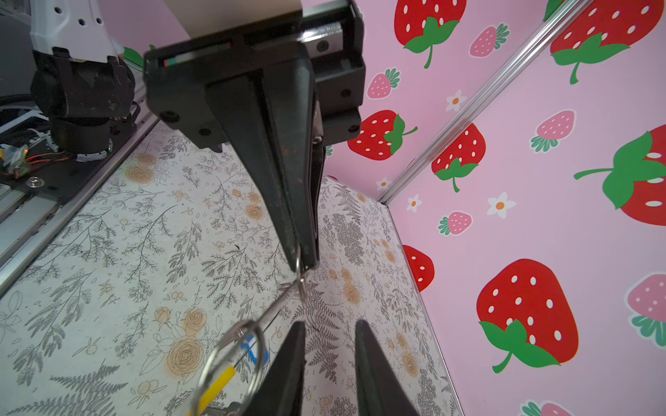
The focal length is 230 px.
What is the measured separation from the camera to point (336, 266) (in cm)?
53.2

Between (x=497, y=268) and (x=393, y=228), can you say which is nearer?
(x=497, y=268)

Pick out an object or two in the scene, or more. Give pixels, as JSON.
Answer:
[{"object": "keyring", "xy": [230, 345]}]

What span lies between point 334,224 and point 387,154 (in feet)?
1.121

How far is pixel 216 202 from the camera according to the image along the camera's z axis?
45.8 cm

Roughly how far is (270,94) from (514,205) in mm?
656

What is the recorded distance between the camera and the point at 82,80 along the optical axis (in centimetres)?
28.7

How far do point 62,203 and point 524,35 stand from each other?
1018 mm

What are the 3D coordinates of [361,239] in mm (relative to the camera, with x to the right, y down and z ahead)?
(91, 97, 654)

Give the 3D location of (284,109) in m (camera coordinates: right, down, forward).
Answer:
(-0.019, -0.036, 0.097)

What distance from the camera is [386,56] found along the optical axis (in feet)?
2.019

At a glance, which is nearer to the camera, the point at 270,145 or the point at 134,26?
the point at 270,145

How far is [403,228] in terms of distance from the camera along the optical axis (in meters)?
0.819

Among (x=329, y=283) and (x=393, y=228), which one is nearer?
(x=329, y=283)

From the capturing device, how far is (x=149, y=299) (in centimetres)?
30.2

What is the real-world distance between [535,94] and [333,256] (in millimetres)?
642

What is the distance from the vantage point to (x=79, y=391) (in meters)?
0.227

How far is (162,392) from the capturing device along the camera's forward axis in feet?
0.844
